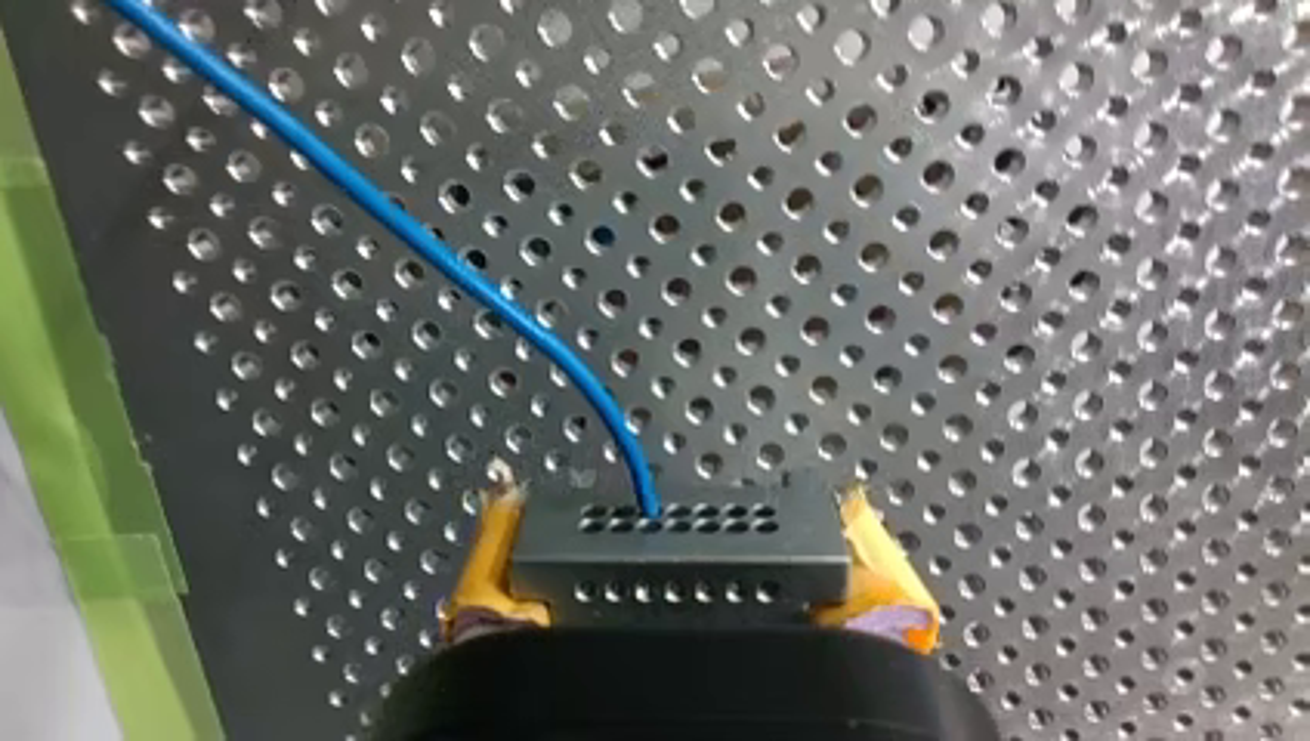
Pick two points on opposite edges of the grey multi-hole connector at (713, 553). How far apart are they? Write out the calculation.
Actual size ≈ 4.0 cm
Edges: (513, 563), (846, 547)
Apparent size = √((846 − 513)² + (563 − 547)²) = 333 px
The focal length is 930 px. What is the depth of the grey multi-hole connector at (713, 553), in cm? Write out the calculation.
Distance = focal length × actual size ÷ apparent size = 930 × 4.0 ÷ 333 = 11.2 cm
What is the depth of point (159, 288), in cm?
29.2
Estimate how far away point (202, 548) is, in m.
0.325
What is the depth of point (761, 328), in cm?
28.9
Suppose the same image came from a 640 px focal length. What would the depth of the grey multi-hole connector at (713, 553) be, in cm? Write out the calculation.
Distance = focal length × actual size ÷ apparent size = 640 × 4.0 ÷ 333 = 7.7 cm
